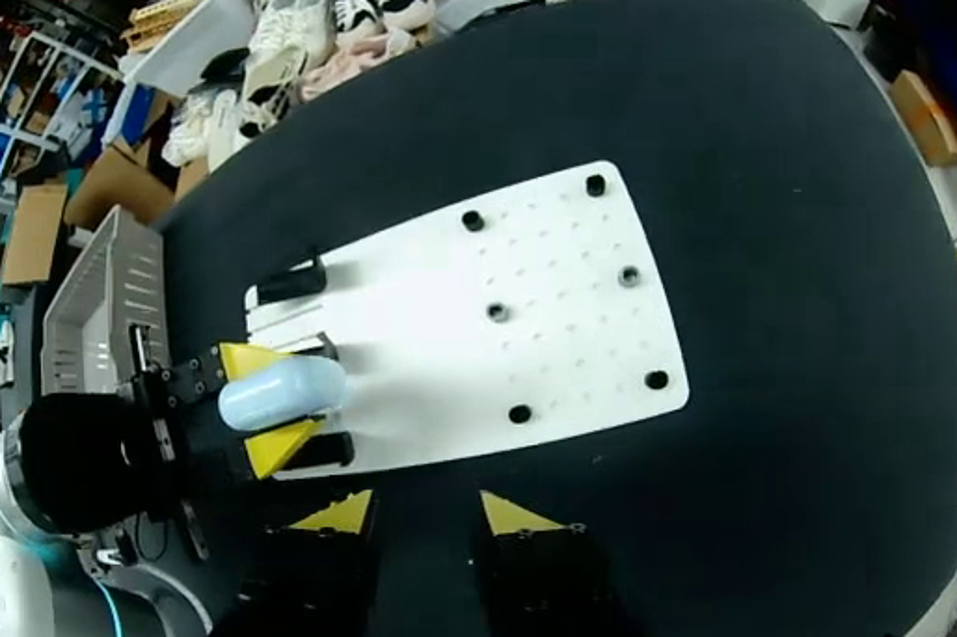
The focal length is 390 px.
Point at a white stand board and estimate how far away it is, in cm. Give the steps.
Position in the image: (442, 371)
Edge pixels: (430, 213), (490, 453)
Size in the image = √((490 - 430)² + (453 - 213)²) = 247 px
True size ≈ 15.8 cm
Depth = focal length · true size / size in the image = 390 · 15.8 / 247 = 24.9 cm
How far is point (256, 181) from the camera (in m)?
0.333
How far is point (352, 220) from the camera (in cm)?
28.4
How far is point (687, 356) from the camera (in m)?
0.195
